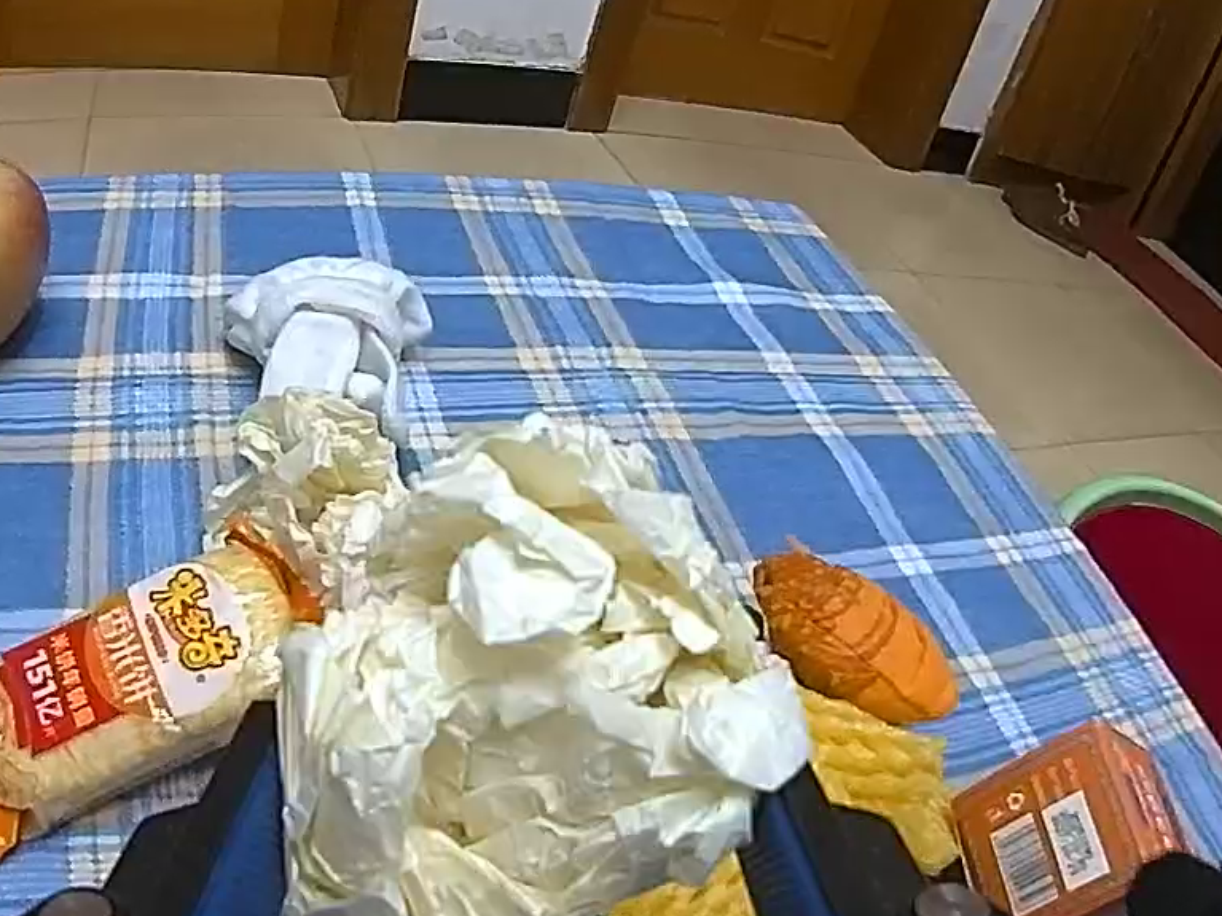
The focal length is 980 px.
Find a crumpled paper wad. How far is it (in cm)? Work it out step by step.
Pixel: (539, 681)
Opposite edges: (341, 578), (678, 885)
Apparent span = sqrt((678 - 341)^2 + (885 - 578)^2) = 456 px
Physical span: about 5.0 cm
Depth = focal length * physical span / apparent span = 980 * 5.0 / 456 = 10.7 cm
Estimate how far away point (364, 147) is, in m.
1.66
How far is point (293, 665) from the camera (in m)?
0.10
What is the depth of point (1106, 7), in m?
2.00
